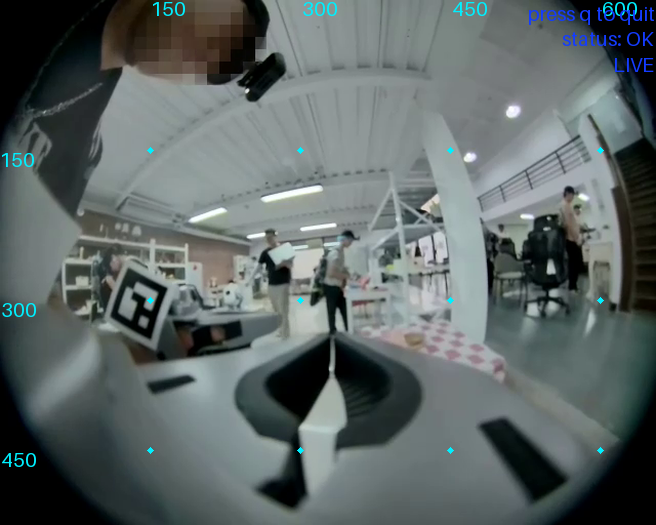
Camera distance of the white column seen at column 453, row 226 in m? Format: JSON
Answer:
{"estimate_m": 1.12}
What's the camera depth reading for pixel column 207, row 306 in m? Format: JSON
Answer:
{"estimate_m": 2.79}
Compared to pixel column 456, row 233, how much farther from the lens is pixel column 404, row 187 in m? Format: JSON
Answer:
{"estimate_m": 0.31}
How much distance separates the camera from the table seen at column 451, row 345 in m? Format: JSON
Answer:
{"estimate_m": 0.62}
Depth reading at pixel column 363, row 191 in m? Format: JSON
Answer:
{"estimate_m": 3.64}
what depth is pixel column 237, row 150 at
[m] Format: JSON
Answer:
{"estimate_m": 1.81}
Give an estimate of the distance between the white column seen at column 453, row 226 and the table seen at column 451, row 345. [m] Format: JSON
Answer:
{"estimate_m": 0.98}
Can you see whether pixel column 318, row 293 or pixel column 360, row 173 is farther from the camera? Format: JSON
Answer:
{"estimate": "pixel column 360, row 173"}
